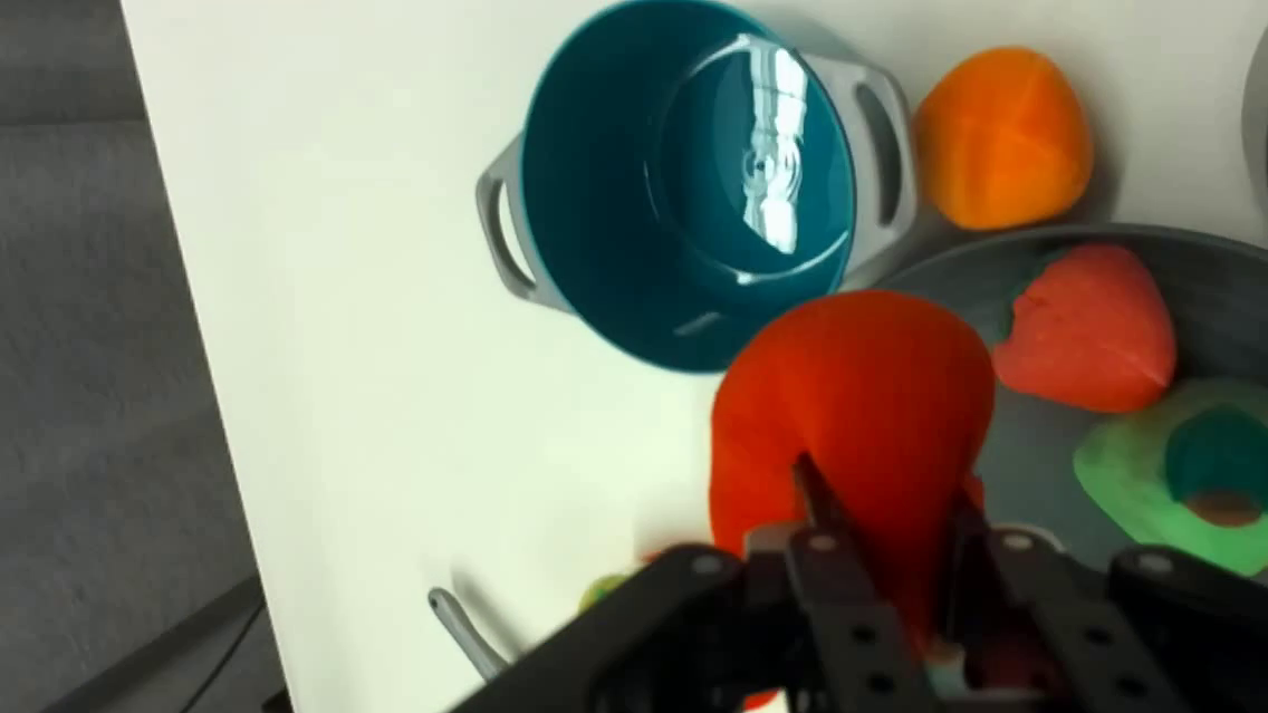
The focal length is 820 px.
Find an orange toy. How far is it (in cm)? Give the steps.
Location: (999, 124)
Endpoints: (988, 51), (1017, 226)
Span in pixels = √((1017 - 988)² + (226 - 51)²) = 177 px
Actual span ≈ 5.4 cm
Depth = focal length · actual span / span in pixels = 820 · 5.4 / 177 = 25.0 cm
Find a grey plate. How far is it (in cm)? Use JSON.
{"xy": [1262, 333], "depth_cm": 26.6}
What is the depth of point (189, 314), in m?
1.00
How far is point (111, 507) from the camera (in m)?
0.97
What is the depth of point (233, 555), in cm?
114.6
